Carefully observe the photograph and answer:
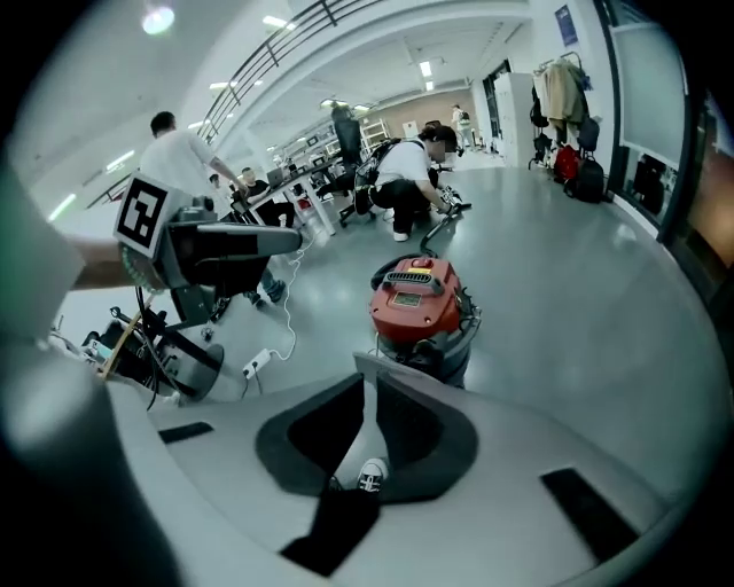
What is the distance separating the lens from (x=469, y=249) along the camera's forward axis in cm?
106.6

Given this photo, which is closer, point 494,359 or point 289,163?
point 494,359

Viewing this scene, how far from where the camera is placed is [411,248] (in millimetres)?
1296

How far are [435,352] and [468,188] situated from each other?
2.286m

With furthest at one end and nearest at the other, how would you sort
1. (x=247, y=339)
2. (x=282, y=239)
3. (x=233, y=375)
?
(x=247, y=339) > (x=233, y=375) > (x=282, y=239)

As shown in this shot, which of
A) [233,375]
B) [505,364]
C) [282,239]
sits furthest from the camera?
[233,375]

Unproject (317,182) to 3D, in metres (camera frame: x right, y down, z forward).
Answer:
(-1.192, -2.471, 3.621)

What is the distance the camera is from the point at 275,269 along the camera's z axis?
1.969 metres

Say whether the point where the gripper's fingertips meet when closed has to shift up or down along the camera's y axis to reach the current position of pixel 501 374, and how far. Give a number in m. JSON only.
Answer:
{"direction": "down", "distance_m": 0.287}

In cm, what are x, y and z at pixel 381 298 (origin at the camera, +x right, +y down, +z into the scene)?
(3.4, 2.7, 43.5)

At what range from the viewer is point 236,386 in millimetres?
923

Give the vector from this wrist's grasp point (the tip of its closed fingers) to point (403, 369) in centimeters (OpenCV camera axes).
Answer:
(7.3, 10.1, 20.0)

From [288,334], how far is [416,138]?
5.772 feet

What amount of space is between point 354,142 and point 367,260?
1289 millimetres

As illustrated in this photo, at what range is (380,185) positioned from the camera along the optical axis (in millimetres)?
1238

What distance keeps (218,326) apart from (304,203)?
13.237 feet

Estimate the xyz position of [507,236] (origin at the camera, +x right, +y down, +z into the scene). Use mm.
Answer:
(992, -365, 1012)

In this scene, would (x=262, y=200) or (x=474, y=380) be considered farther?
(x=262, y=200)

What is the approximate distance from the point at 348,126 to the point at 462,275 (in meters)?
1.737

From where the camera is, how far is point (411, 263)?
1.634ft

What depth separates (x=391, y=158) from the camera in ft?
3.685

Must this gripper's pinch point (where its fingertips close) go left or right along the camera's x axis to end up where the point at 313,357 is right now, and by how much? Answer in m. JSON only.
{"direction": "left", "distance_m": 0.300}

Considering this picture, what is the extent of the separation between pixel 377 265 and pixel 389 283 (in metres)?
0.868

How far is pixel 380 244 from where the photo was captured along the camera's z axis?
149.4 centimetres

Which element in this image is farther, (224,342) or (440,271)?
(224,342)

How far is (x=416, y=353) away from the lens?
13.70 inches

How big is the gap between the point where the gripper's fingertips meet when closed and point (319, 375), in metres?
0.861
